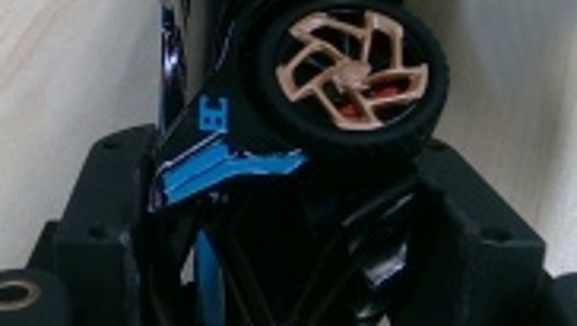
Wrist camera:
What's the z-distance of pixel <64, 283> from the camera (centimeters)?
7.1 cm.
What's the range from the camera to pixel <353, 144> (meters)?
Roughly 0.080 m.
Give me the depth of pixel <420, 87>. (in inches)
About 3.3 in.
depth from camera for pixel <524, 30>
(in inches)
6.4 in or so.
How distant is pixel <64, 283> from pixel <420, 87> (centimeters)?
Looks like 4.6 cm.
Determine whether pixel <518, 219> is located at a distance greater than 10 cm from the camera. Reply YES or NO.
NO
